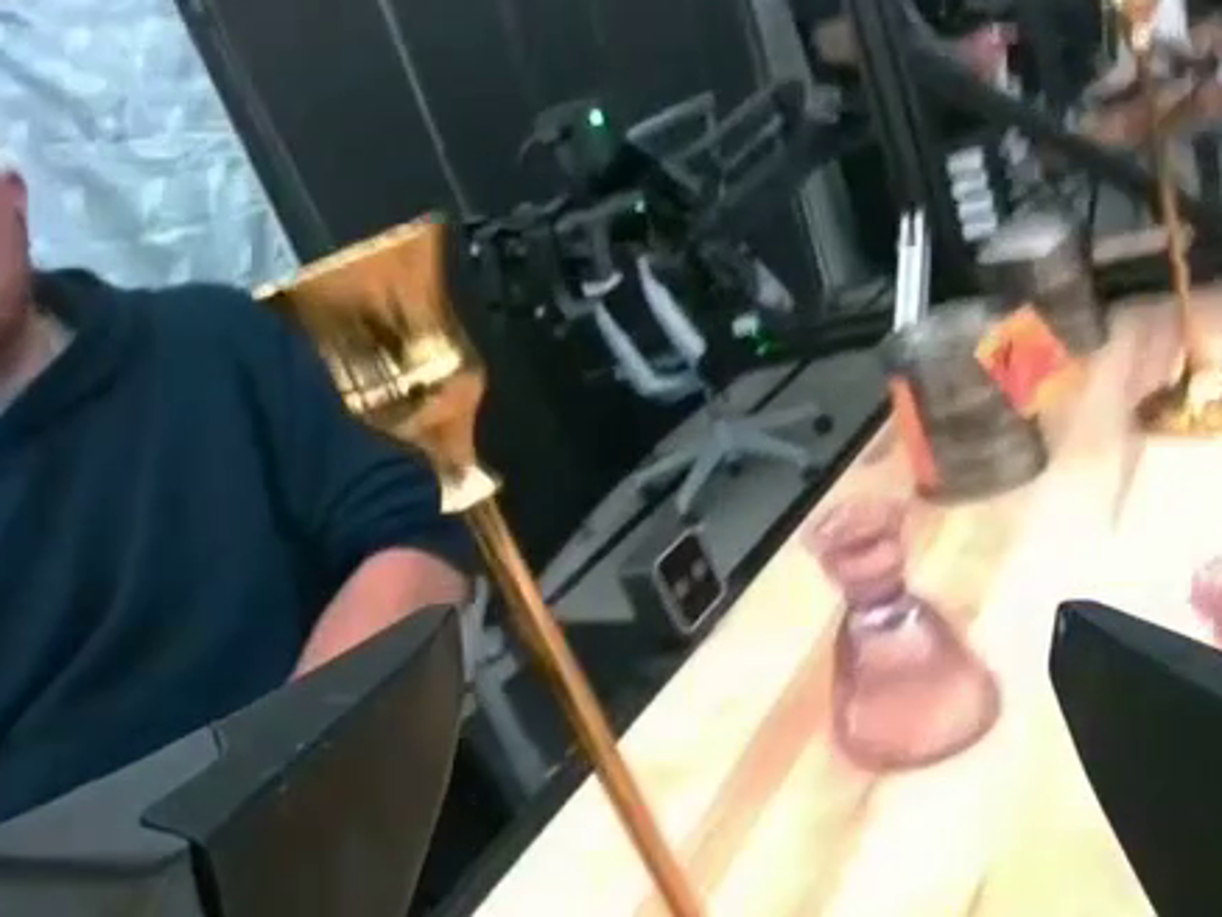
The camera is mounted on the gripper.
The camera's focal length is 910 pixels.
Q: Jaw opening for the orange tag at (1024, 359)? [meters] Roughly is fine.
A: 0.04
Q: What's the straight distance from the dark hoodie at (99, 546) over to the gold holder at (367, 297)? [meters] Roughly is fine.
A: 0.68
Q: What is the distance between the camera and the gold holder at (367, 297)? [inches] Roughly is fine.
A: 5
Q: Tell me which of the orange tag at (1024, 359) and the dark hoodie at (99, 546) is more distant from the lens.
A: dark hoodie
